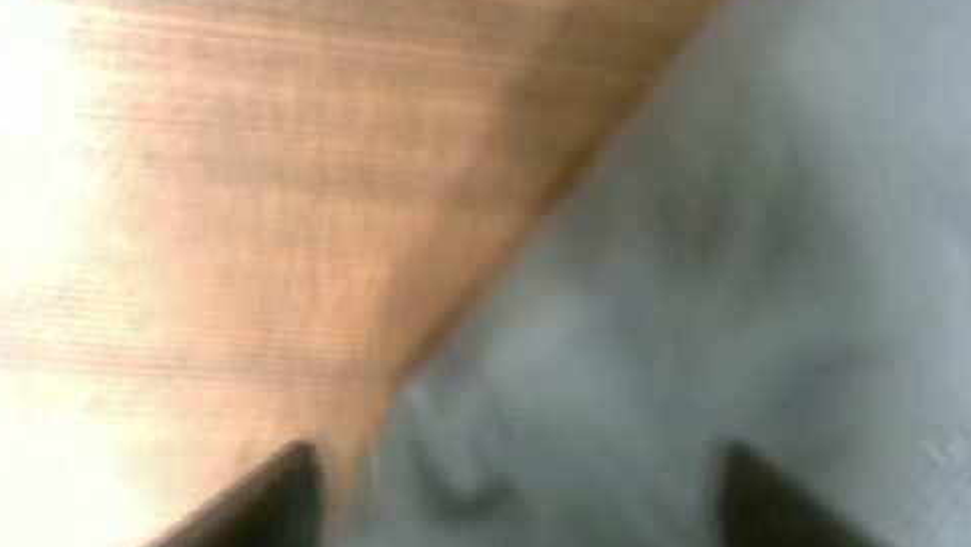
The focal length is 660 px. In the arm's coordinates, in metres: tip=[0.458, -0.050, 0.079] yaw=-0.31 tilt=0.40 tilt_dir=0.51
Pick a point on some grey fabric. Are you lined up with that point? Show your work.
Grey fabric: pixel (839, 276)
Going straight down, the gripper lands at: (431, 307)
Error right in the image ≈ 0.138 m
Error up in the image ≈ 0.001 m
Image right, in the arm's axes = (cos(yaw), sin(yaw)) = (cos(-0.31), sin(-0.31)) = (0.952, -0.305)
Image up, in the arm's axes = (-sin(yaw), cos(yaw)) = (0.305, 0.952)
Move = error right × image right + error up × image up = 0.138 × (0.952, -0.305) + 0.001 × (0.305, 0.952) = (0.132, -0.041) m
New position = tip + move = (0.458, -0.050) + (0.132, -0.041) = (0.590, -0.091) m
Distance to move = √(0.132² + (-0.041)²) = 0.138 m
Lined up (within 0.02 m)? 0.138 ≥ 0.02, so no
